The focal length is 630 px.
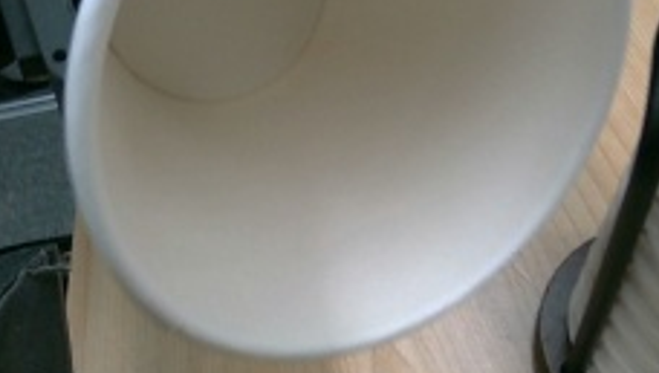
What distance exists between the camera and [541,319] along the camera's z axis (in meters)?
0.230

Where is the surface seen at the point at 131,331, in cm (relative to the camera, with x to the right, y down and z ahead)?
(-8.1, 5.9, 25.1)

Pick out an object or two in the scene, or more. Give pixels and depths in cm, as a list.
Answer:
- cup (351,96): 14.6 cm

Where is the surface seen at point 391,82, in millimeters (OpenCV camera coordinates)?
(14, -23, 141)

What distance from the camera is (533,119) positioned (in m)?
0.120

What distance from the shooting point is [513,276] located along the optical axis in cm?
25.5

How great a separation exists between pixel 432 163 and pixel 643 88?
23.4 centimetres

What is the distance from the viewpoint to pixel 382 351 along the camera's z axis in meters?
0.237

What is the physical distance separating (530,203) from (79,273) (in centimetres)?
21.7

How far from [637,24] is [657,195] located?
0.802ft

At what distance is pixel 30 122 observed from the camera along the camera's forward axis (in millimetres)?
1195

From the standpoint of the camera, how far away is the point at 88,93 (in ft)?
0.246

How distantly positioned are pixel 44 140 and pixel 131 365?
103.7cm

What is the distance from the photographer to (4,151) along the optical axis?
3.780ft

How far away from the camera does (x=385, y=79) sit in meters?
0.142
